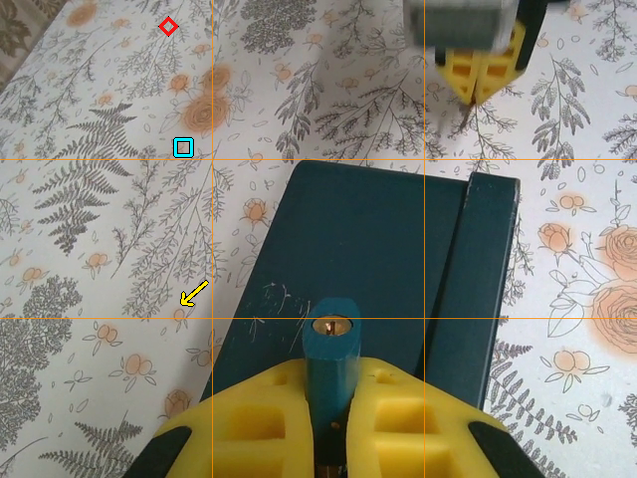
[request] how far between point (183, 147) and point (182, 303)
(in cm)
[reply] About 14.1 centimeters.
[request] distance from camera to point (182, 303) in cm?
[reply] About 27.2 centimeters.
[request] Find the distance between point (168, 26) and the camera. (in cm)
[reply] About 42.1 centimeters.
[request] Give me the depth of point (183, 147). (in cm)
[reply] About 33.6 centimeters.
